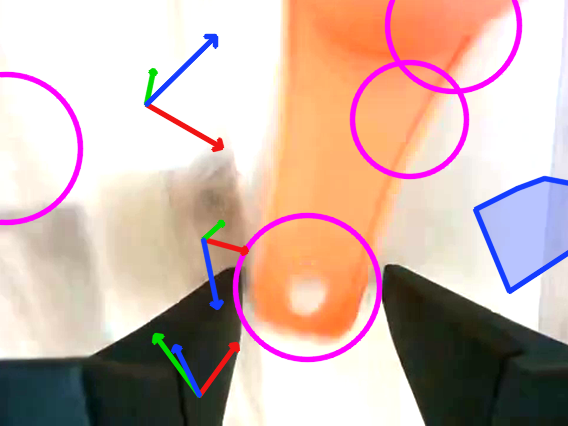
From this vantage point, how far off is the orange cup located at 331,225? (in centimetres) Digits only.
10.9
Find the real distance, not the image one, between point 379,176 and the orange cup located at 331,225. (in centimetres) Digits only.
1.9
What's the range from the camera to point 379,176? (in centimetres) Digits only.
10.7
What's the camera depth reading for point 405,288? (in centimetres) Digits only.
9.1
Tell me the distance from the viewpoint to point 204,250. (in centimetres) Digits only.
11.0
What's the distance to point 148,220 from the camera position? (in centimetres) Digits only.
10.7
